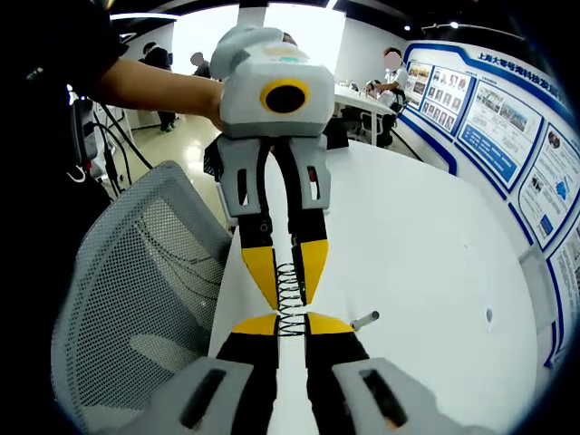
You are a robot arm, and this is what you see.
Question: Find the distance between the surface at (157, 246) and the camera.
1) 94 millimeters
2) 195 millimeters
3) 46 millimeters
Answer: 2)

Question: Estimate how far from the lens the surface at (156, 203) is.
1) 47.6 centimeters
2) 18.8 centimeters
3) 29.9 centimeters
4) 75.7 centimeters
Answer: 2)

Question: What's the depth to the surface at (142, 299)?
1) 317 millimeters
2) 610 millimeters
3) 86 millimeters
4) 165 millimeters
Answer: 4)

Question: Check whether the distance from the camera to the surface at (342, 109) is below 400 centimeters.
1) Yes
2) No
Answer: 1)

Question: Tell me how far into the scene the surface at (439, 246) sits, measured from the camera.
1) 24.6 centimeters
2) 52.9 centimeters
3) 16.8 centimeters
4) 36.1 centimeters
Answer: 4)

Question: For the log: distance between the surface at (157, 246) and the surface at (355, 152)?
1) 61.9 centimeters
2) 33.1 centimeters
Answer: 1)

